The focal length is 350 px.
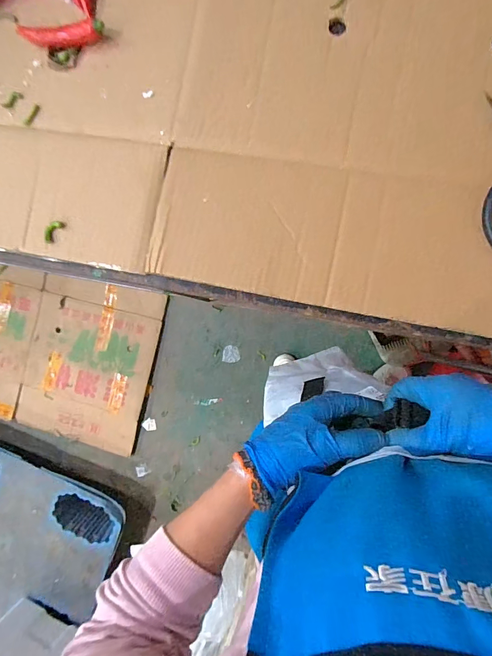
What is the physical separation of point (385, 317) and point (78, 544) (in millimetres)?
1317

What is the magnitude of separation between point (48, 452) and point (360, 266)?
1406 mm

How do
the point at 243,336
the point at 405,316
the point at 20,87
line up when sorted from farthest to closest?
1. the point at 243,336
2. the point at 20,87
3. the point at 405,316

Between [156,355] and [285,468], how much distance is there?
1046 millimetres

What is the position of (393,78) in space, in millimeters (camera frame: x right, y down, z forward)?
(156, -263, 374)

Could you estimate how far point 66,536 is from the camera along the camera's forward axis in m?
1.197

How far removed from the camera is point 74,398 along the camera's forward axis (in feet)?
4.329

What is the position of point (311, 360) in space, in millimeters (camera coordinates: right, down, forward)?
(125, 62, 677)

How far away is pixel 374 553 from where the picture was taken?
183mm

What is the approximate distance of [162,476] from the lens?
1.283 metres

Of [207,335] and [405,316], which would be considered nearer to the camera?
[405,316]

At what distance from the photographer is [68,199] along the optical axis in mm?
420

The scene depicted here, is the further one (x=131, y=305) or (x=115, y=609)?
(x=131, y=305)

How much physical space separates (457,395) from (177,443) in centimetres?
111.8

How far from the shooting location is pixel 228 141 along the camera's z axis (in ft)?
1.285

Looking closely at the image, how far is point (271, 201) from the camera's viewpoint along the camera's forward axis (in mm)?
380

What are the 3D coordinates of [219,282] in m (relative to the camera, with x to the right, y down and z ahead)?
(-0.028, -0.048, 0.375)

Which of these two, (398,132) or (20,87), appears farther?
(20,87)

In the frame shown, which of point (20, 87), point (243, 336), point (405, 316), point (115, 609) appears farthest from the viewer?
point (243, 336)

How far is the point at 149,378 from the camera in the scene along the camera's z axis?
1.289m

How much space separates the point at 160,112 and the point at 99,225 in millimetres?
146

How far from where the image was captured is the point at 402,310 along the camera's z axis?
357mm

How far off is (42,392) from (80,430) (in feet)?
0.660
